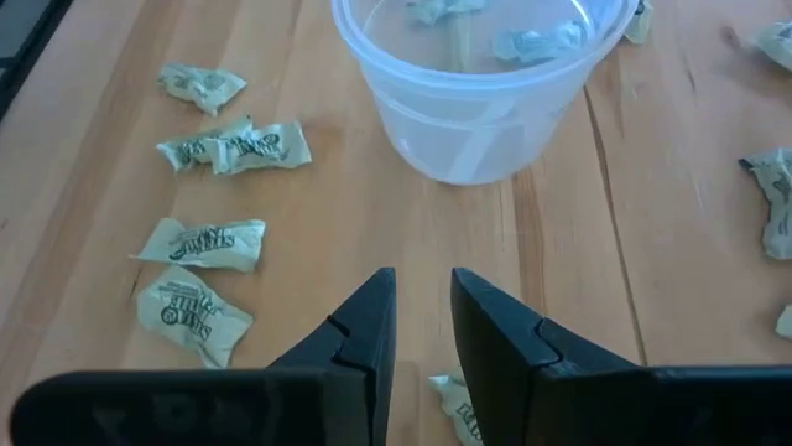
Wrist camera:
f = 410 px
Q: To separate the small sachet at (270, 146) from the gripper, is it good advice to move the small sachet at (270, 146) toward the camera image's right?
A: no
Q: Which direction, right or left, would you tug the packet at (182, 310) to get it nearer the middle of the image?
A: right
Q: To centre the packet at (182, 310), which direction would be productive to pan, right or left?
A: left
